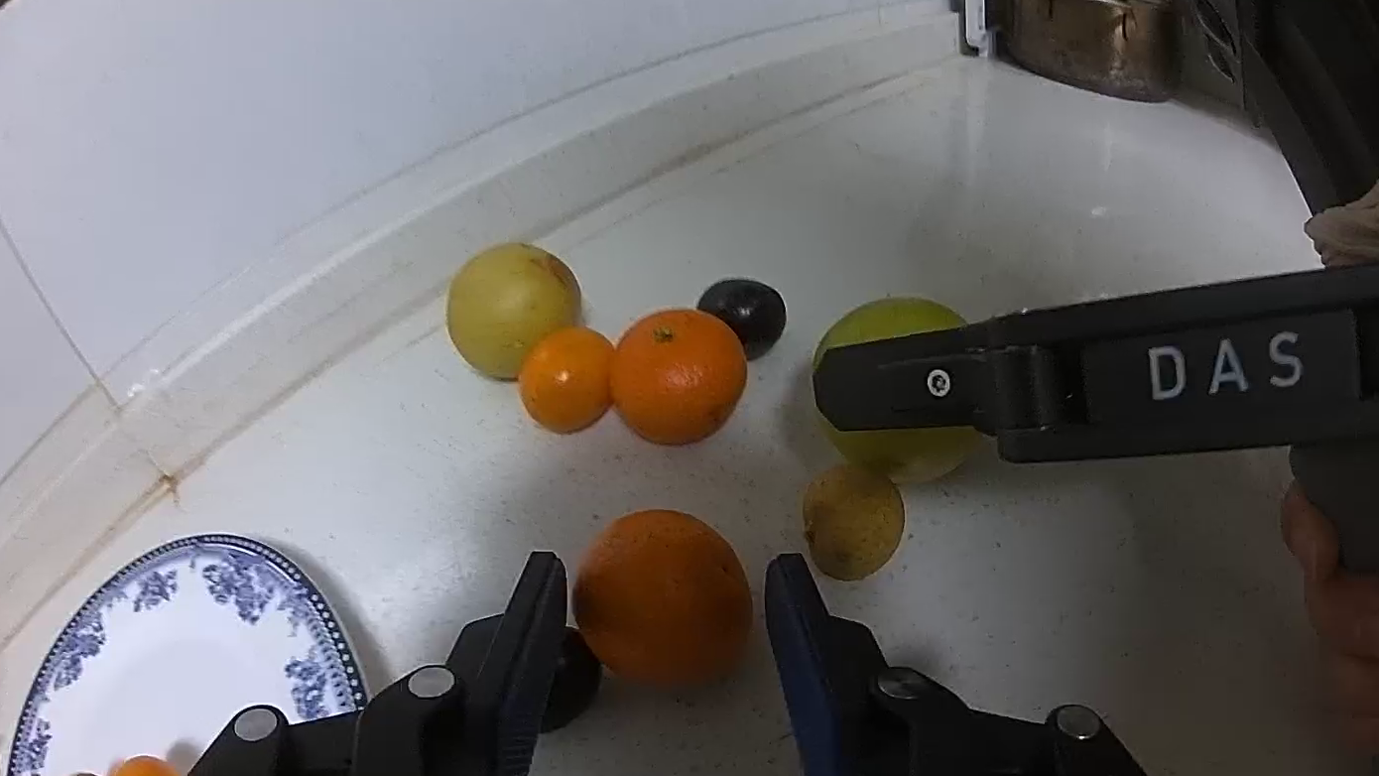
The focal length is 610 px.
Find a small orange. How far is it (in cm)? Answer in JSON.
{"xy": [564, 382], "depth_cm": 18.4}
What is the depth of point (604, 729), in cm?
12.8
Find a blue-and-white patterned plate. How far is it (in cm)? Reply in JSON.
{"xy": [205, 629], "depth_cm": 15.4}
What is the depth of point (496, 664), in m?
0.08
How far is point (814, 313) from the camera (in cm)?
22.3
